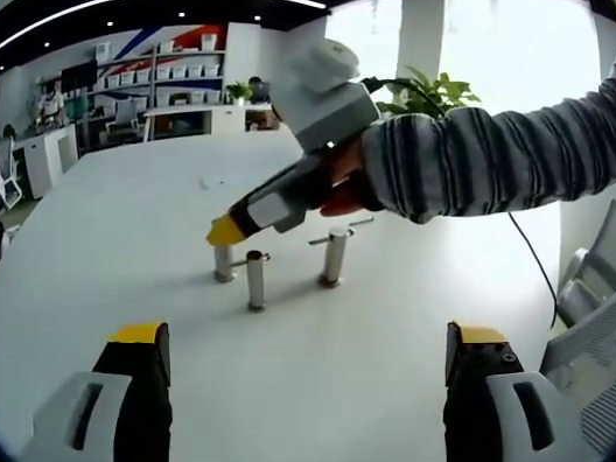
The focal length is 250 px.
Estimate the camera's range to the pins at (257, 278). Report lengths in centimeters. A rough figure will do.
Around 21 cm.
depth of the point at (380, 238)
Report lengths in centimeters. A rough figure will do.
The depth is 37 cm.
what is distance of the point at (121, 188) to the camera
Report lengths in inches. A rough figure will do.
Somewhere near 17 in.
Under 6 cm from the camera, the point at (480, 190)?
no
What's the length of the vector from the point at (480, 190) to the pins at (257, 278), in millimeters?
Roughly 186 mm in a straight line.
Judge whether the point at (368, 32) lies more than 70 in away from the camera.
yes
